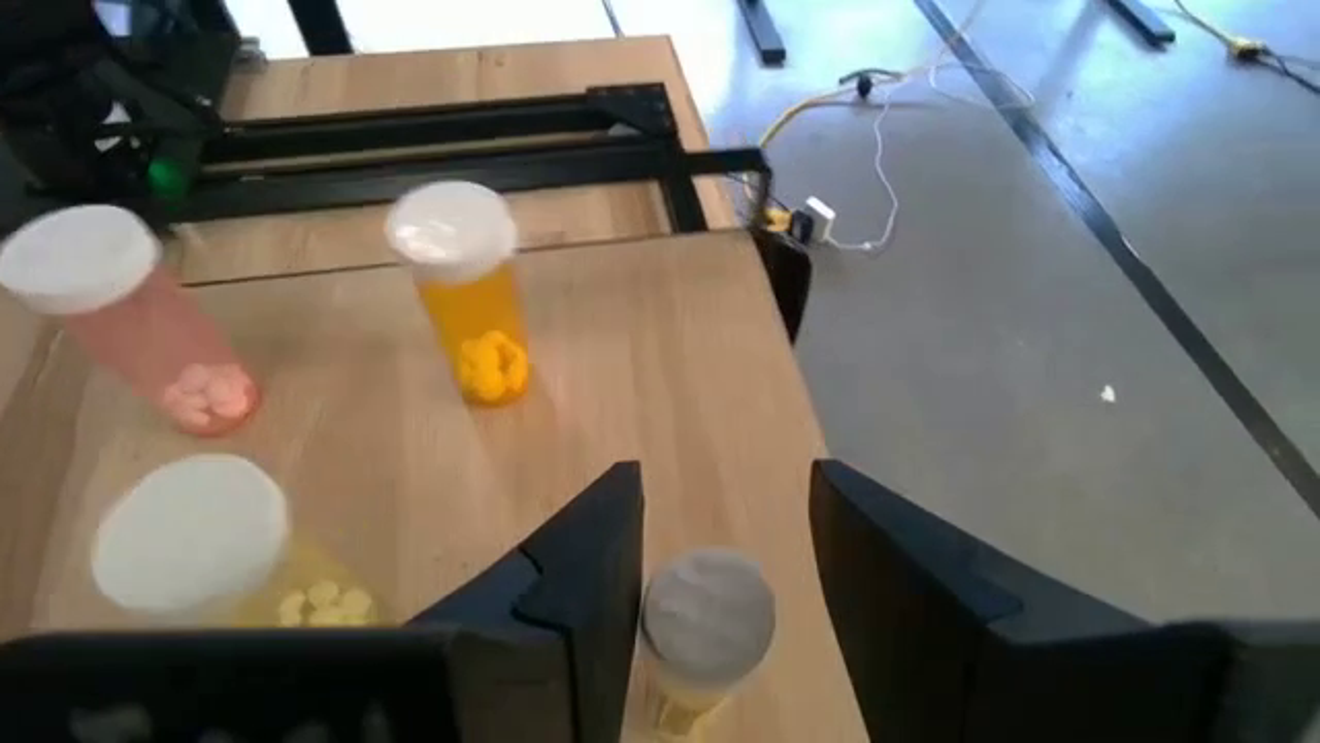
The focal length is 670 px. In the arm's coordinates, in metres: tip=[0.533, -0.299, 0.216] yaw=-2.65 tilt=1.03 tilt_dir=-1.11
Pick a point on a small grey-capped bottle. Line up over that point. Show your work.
Small grey-capped bottle: pixel (708, 618)
Going straight down, the gripper lands at: (702, 618)
Gap right in the picture ≈ -0.006 m
Gap up in the picture ≈ -0.022 m
Picture right, in the arm's axes = (cos(yaw), sin(yaw)) = (cos(-2.65), sin(-2.65)) = (-0.882, -0.472)
Picture up, in the arm's axes = (-sin(yaw), cos(yaw)) = (0.472, -0.882)
Move = gap right * picture right + gap up * picture up = -0.006 * (-0.882, -0.472) + (-0.022) * (0.472, -0.882) = (-0.005, 0.022) m
Goal = tip + move = (0.533, -0.299) + (-0.005, 0.022) = (0.528, -0.277) m
Distance to move = sqrt((-0.005)^2 + 0.022^2) = 0.023 m
Lined up to begin with (within 0.02 m)? 0.023 >= 0.02, so no
